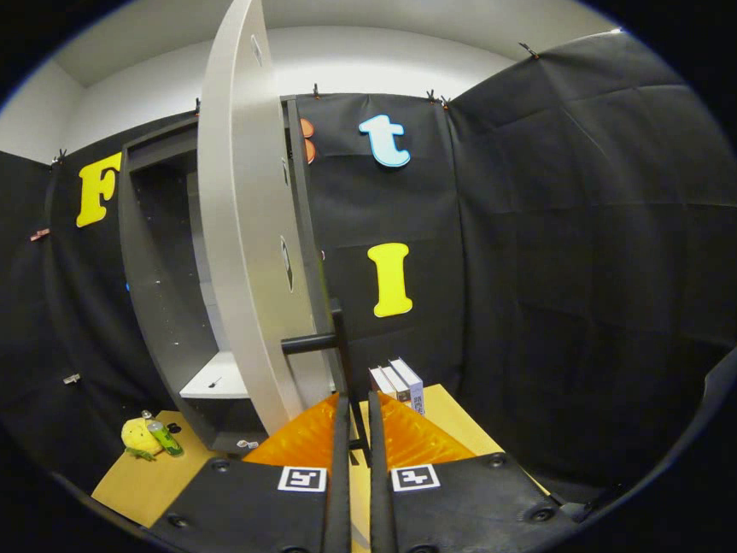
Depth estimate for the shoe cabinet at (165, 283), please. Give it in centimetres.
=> about 51.9 cm
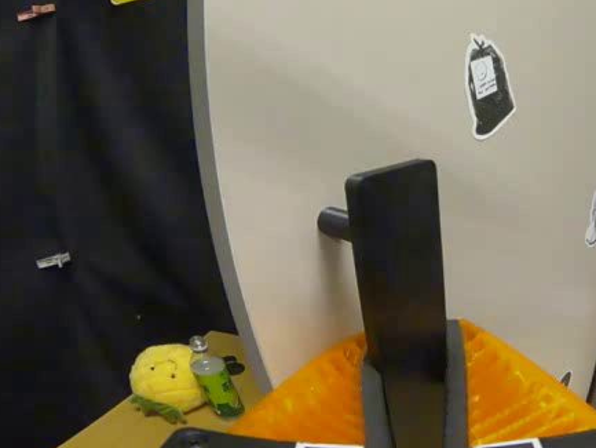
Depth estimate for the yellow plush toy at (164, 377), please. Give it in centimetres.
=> about 77.7 cm
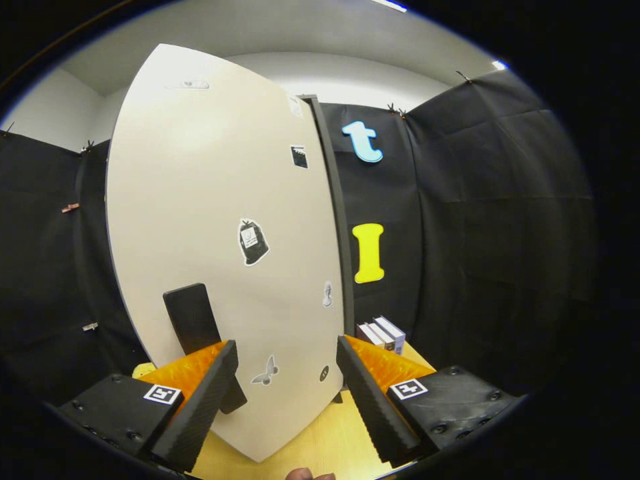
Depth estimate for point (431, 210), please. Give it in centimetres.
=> about 111.3 cm
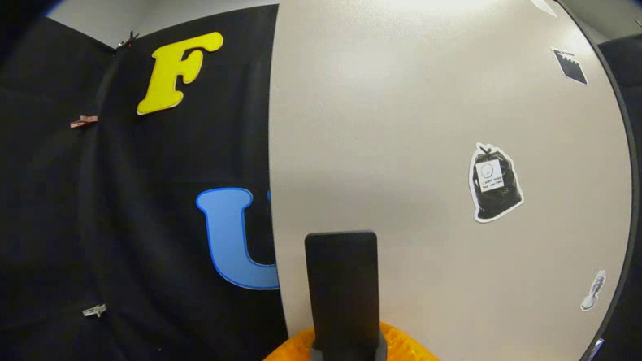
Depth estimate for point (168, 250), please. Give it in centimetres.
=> about 64.5 cm
